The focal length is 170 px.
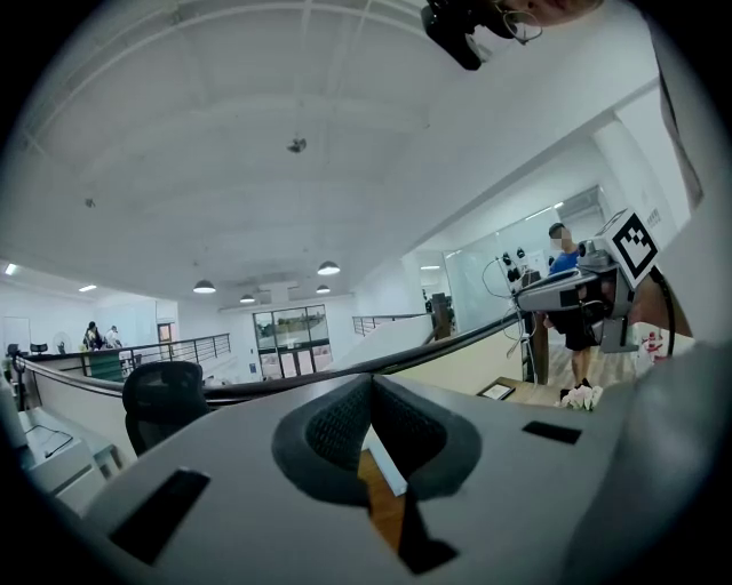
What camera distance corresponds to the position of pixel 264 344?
17.848ft

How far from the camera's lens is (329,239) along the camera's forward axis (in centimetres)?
448.5

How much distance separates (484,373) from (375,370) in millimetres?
571

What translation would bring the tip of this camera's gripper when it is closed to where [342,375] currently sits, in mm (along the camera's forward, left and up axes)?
(457, 98, -250)

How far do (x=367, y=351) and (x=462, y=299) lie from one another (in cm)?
294.9

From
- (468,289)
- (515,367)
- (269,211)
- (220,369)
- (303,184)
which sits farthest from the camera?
(220,369)

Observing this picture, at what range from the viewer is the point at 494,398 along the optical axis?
1.896 feet

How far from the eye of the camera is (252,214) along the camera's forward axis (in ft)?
9.432

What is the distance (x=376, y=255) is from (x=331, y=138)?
8.421 ft

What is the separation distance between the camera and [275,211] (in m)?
3.014

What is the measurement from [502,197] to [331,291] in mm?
5413

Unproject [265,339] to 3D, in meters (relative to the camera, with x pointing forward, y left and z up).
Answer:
(5.469, 3.627, -1.795)

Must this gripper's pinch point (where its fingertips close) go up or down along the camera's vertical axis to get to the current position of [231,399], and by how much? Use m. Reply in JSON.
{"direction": "down", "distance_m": 0.295}

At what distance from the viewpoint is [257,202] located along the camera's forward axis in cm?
266.2

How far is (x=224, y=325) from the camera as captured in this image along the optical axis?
4974 mm

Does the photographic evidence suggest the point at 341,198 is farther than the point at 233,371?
No

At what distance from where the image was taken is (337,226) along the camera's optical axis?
4.034m

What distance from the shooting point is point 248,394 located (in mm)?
441

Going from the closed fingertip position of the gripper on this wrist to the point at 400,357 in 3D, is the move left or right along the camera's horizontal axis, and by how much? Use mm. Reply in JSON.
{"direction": "right", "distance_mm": 124}

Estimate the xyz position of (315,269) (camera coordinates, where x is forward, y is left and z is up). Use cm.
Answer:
(539.0, 171.0, 66.0)

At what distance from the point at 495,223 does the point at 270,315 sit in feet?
22.994

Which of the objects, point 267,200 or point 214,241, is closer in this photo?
point 267,200

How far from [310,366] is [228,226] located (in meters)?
4.994

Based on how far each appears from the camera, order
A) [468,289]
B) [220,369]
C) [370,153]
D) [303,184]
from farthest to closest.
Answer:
[220,369], [468,289], [303,184], [370,153]

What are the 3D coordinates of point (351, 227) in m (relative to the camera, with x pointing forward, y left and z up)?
(4.203, 0.418, 1.561)

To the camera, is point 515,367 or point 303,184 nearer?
point 515,367

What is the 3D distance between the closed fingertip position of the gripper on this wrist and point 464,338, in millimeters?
806
